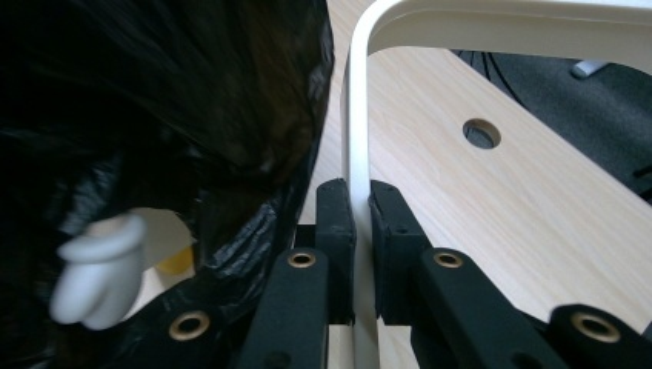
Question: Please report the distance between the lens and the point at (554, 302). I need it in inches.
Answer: 13.1 inches

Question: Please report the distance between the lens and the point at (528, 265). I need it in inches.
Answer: 13.7 inches

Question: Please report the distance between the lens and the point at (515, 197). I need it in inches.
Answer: 15.3 inches

